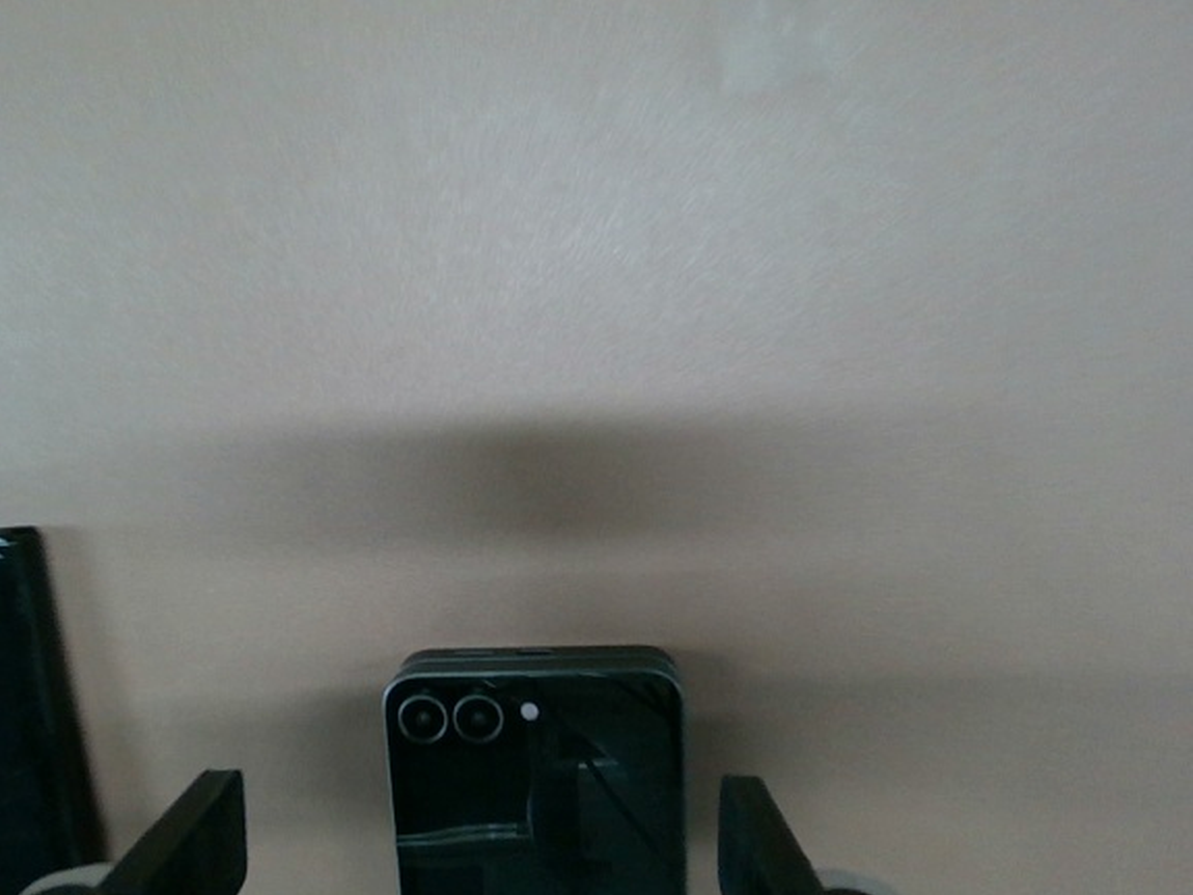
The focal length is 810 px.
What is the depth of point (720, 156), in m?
0.17
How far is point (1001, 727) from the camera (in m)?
0.20
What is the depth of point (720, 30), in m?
0.17
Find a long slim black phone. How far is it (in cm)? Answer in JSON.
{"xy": [536, 758], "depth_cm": 18.4}
